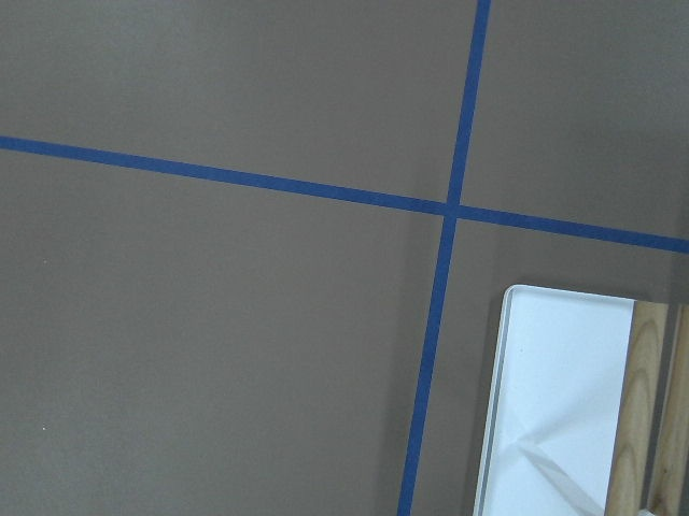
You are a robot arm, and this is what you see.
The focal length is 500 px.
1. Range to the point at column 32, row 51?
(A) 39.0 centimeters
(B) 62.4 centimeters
A
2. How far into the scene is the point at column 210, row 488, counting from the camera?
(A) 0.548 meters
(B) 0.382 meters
B
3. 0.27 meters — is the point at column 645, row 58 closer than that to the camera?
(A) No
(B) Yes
A
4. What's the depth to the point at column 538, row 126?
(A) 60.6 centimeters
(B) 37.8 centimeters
B
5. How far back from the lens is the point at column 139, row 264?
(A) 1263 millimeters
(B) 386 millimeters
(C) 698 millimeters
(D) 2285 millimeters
B
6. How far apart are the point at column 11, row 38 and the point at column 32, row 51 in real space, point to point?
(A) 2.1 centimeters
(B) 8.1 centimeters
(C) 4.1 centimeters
A
